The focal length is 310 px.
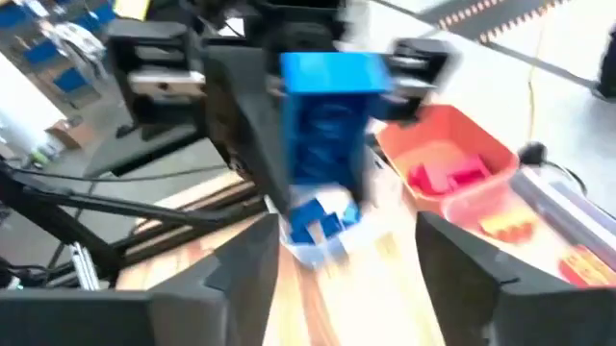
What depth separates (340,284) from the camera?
459 mm

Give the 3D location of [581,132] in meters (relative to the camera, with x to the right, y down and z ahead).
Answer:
(1.360, -0.216, 1.555)

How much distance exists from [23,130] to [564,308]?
4228 mm

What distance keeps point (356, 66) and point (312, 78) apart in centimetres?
1.6

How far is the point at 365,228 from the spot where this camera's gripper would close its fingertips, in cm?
37.6

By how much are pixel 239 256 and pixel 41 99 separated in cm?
426.2

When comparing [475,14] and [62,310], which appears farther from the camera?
[475,14]

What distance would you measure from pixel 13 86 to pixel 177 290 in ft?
13.812

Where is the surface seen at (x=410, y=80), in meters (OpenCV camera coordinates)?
(0.056, -0.054, 0.178)

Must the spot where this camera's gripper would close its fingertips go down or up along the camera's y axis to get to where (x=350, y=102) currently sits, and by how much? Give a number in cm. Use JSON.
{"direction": "up", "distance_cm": 4.3}

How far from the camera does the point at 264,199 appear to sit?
63.1cm

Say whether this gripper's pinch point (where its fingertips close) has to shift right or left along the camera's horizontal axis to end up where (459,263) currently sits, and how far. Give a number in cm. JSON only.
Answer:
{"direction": "right", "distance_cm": 2.4}

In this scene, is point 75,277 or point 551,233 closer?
point 551,233

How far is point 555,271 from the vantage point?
1.225ft

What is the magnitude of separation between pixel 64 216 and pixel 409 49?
619 mm

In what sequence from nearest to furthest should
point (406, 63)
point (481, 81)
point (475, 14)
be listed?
point (406, 63)
point (481, 81)
point (475, 14)

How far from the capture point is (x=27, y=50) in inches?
130.05

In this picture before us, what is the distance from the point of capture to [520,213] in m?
0.424

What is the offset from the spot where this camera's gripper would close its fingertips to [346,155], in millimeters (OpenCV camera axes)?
(3, -26, 11)

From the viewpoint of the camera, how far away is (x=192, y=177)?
0.799m

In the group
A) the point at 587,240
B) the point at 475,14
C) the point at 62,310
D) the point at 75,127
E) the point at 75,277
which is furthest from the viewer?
the point at 75,127

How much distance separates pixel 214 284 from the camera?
0.062 meters

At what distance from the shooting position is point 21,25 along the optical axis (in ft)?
10.433

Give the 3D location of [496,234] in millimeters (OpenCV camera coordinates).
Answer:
(241, 79, 405)

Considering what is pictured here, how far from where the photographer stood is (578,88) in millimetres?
1769

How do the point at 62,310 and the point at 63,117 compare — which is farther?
the point at 63,117

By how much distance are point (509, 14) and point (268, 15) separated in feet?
10.544
